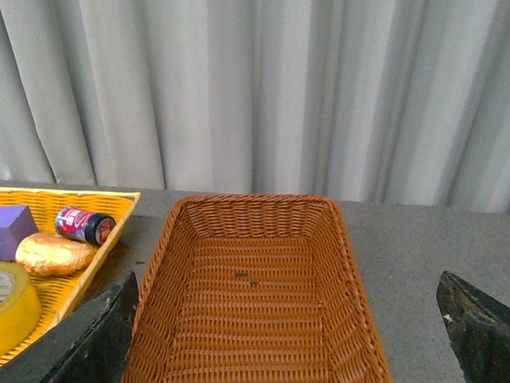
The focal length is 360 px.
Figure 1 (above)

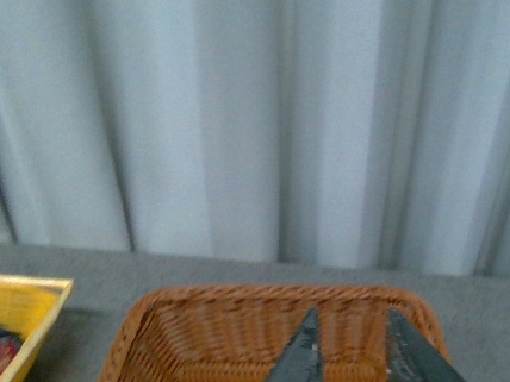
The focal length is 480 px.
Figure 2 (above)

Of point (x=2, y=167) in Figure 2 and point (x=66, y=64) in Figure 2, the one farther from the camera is point (x=2, y=167) in Figure 2.
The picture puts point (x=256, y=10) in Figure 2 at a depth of 410 millimeters.
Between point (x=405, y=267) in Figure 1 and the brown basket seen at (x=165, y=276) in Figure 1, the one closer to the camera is the brown basket seen at (x=165, y=276) in Figure 1.
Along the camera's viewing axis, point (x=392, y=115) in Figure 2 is 463 millimeters out.
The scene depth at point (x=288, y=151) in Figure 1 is 671 millimeters.
